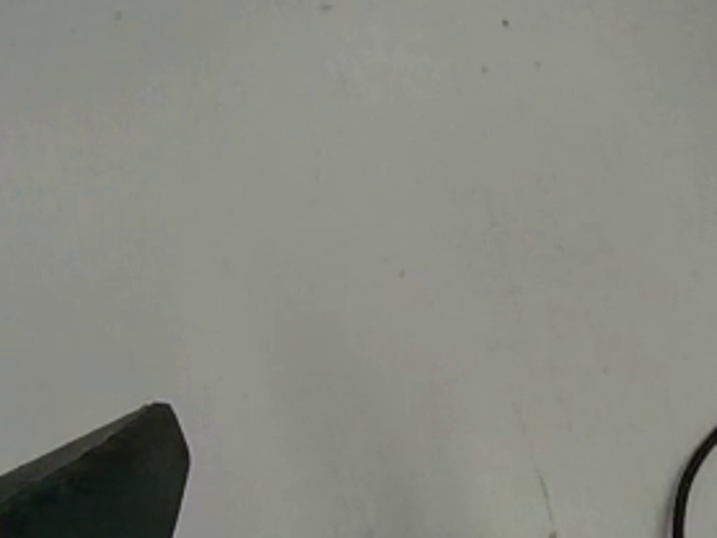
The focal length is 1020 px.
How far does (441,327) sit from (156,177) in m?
0.099

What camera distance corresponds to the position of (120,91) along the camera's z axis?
13.19 inches

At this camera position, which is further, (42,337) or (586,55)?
(586,55)

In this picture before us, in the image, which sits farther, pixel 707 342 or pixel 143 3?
pixel 143 3

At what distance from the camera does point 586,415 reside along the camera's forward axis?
294mm

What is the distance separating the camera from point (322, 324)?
30.6cm

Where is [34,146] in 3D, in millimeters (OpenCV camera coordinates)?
(-97, -37, 329)

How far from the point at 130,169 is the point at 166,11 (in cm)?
5.7

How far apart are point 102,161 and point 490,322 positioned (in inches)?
5.06

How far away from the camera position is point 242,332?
0.306 m

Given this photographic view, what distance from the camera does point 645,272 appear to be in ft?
1.013

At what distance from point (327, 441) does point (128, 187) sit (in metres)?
0.100

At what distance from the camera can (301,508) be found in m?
0.287

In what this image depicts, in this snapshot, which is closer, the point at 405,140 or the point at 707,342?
the point at 707,342

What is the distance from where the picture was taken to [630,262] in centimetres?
31.0

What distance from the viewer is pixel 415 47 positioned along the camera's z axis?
0.338m

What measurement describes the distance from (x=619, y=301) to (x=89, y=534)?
0.712 feet

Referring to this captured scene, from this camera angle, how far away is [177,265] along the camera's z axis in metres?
0.314

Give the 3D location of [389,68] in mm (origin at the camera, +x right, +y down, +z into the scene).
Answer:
(11, -65, 336)

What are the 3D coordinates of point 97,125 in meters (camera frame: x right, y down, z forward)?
(-0.079, -0.044, 0.331)

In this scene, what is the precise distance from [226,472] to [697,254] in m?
0.158
